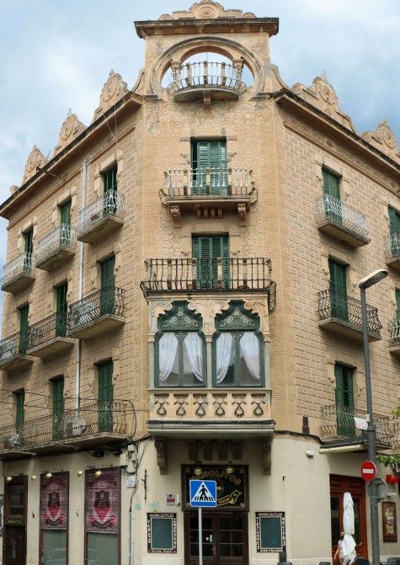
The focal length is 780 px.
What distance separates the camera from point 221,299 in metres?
23.1

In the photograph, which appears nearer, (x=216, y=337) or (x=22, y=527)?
(x=216, y=337)

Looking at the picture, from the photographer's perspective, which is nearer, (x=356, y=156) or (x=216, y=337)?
(x=216, y=337)

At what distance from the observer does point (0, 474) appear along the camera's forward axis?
101ft

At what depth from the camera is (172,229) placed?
2521 centimetres

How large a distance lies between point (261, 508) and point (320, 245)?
9104 mm

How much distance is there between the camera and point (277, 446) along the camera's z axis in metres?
23.1

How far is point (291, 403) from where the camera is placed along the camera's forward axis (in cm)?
2372

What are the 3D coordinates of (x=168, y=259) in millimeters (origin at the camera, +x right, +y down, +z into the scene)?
(-986, -700, 24068)

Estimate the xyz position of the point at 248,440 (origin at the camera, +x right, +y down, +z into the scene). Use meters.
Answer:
(1.42, 4.68, 22.92)

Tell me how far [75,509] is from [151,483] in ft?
13.6

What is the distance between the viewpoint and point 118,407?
2438cm

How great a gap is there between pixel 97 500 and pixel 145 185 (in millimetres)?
10276

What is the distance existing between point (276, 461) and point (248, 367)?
3036mm

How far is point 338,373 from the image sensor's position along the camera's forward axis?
26.2 m

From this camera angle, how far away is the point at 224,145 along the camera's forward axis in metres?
26.3

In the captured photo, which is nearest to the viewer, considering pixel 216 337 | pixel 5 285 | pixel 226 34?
pixel 216 337

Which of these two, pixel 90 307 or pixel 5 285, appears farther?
pixel 5 285

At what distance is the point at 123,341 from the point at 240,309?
4.29m

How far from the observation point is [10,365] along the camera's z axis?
103ft

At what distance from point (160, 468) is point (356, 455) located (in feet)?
23.1

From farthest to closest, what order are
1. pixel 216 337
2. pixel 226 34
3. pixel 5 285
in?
pixel 5 285 → pixel 226 34 → pixel 216 337

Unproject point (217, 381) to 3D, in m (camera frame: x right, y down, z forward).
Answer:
(0.51, 2.84, 22.41)
